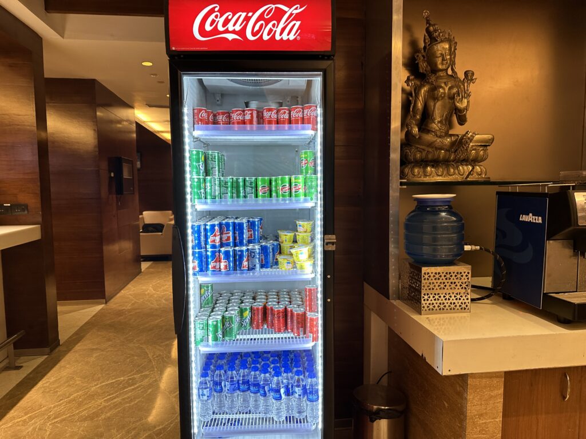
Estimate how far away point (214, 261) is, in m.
1.76
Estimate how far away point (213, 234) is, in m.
1.75
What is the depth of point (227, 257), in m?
1.77
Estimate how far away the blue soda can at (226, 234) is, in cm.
181.1
